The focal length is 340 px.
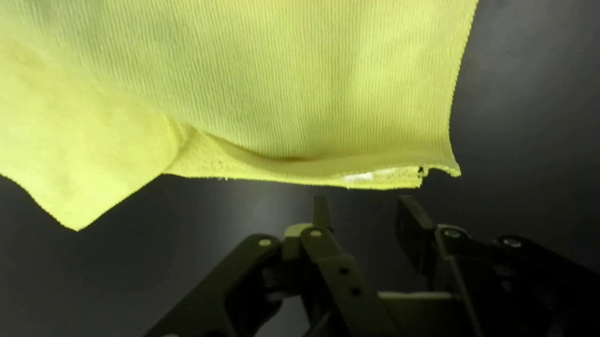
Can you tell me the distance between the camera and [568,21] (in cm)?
17.3

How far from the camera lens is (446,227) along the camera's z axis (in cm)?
13.1

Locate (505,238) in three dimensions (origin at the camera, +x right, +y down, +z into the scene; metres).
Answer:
(0.073, 0.025, 0.123)

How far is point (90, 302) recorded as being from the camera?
1.112 feet

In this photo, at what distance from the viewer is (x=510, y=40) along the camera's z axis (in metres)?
0.182

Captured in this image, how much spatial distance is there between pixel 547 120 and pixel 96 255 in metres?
0.350

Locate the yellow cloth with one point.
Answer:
(281,89)

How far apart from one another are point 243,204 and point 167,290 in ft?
0.439

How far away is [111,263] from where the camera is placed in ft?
0.985

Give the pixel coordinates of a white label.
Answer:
(359, 177)

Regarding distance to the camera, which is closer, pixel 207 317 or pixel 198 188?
pixel 207 317

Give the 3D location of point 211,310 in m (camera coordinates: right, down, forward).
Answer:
(-0.023, 0.036, 0.088)

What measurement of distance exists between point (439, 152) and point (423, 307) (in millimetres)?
130

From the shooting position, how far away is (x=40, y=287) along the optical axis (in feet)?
1.072

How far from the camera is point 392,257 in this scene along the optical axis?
28.1 centimetres

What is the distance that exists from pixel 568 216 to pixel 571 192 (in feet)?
0.082

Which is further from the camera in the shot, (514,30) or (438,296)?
(514,30)

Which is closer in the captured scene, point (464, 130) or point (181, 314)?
point (181, 314)

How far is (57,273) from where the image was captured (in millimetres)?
314
